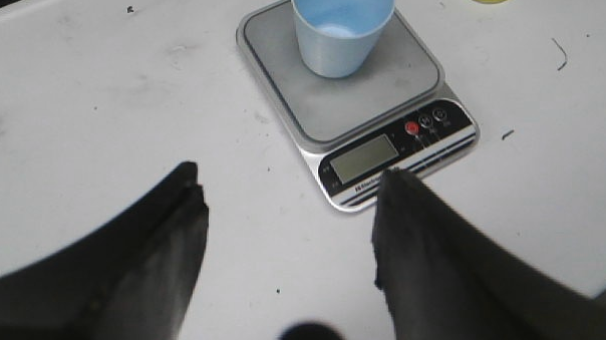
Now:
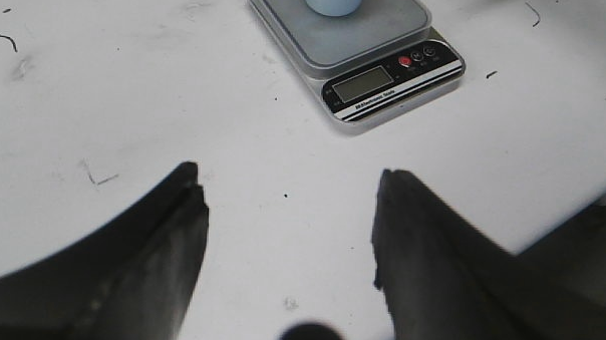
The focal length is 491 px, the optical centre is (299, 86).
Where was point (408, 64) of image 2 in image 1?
[416, 132]
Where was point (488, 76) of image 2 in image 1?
[504, 137]
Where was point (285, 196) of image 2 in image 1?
[277, 291]
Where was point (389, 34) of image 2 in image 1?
[395, 98]
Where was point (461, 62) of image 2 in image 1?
[475, 128]
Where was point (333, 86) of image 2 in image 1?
[331, 162]
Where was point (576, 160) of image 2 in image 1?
[594, 246]
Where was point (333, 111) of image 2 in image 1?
[330, 194]
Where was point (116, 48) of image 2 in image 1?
[93, 107]
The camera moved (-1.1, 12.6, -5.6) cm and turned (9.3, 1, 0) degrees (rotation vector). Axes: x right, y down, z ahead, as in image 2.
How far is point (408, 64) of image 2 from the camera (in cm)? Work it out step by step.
In image 1: (416, 132)
Lens distortion: small
With the camera's turn undone = (416, 132) rotated by (-9.3, -1, 0) degrees = (410, 214)
Shift in y = 214 - 64 = 150 px
Pixels from centre = 214 - 86 = 128 px
Depth = (focal length · move down - pixels from centre · move ahead) / shift = (491 · 12.6 - 128 · (-5.6)) / 150 = (6186.6 - (-716.8)) / 150 = 6903.4 / 150 = 46.0 cm
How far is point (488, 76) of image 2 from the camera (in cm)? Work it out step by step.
In image 1: (504, 137)
Lens distortion: small
With the camera's turn undone = (504, 137) rotated by (-9.3, -1, 0) degrees = (500, 219)
Shift in y = 219 - 76 = 143 px
Pixels from centre = 219 - 86 = 133 px
Depth = (focal length · move down - pixels from centre · move ahead) / shift = (491 · 12.6 - 133 · (-5.6)) / 143 = (6186.6 - (-744.8)) / 143 = 6931.4 / 143 = 48.5 cm
